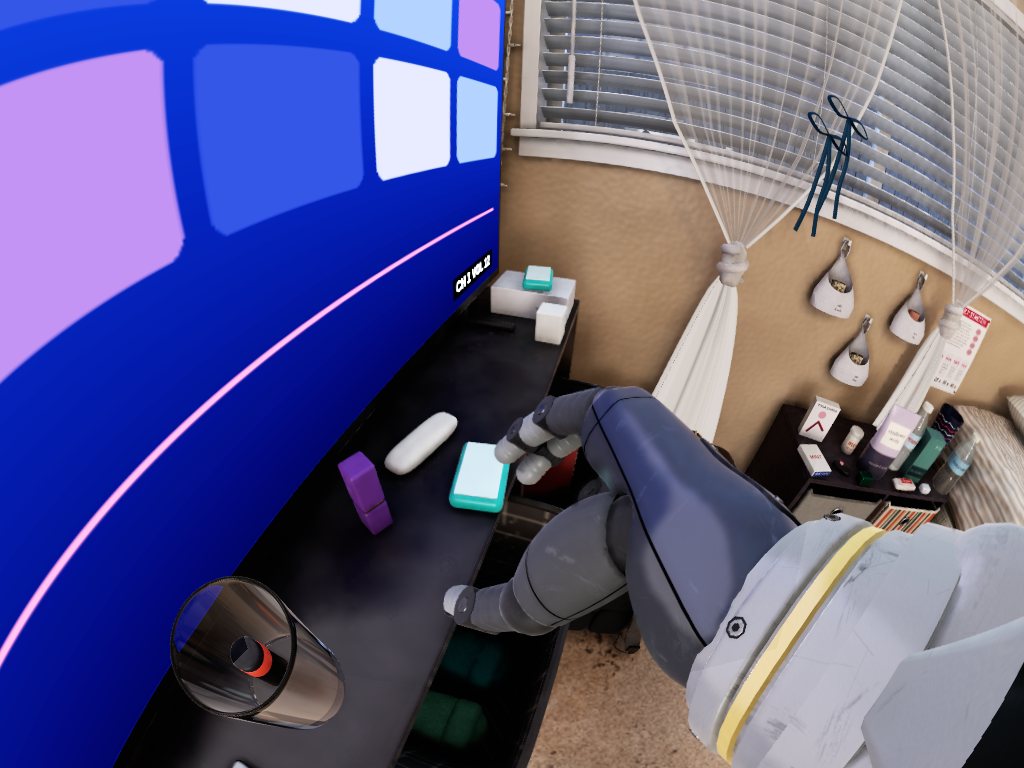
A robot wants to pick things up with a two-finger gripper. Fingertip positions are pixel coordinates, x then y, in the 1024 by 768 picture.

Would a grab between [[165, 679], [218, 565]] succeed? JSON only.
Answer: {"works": false, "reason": "slips"}

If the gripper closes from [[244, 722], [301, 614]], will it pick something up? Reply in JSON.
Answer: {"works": true}

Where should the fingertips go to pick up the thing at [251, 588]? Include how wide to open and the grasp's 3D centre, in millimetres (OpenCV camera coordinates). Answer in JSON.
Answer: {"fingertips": [[258, 732], [308, 617]], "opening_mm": 90, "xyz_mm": [-142, 180, 165]}

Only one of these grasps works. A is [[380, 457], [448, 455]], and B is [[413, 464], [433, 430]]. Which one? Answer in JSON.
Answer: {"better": "A", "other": "too_narrow"}

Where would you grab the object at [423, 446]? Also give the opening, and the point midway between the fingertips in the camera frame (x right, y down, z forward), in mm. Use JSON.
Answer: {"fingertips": [[398, 434], [449, 463]], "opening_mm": 66, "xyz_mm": [-86, 61, 365]}

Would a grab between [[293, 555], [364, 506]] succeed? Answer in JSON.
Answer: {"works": false, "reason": "finger_hits_object"}

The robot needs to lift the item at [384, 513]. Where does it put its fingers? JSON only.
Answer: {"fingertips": [[364, 531], [373, 459]]}

